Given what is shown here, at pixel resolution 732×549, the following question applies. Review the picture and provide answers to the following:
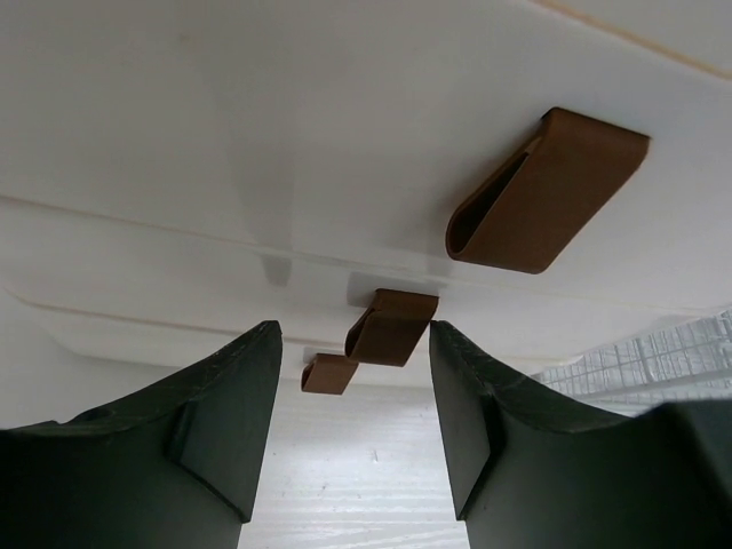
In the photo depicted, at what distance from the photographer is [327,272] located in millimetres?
119

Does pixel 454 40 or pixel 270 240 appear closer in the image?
pixel 454 40

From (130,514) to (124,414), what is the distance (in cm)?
1.7

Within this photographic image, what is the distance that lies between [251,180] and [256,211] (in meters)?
0.010

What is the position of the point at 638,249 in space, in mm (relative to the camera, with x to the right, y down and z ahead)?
(66, -8, 109)

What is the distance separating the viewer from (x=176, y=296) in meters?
0.138

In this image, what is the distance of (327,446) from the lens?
24.9cm

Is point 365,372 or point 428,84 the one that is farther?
point 365,372

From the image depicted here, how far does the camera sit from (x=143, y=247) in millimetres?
110

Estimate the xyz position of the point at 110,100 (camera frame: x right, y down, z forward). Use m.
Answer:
(-0.039, -0.027, 0.067)

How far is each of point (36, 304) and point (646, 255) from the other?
186mm

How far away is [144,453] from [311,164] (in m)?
0.052

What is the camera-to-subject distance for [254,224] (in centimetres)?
9.7

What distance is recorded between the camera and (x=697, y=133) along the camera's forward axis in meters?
0.073

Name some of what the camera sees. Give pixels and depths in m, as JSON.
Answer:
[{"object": "top handle", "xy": [547, 190], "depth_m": 0.078}]

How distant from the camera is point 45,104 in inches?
2.68

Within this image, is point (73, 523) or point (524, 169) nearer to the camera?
point (73, 523)

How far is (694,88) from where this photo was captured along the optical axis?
0.064m
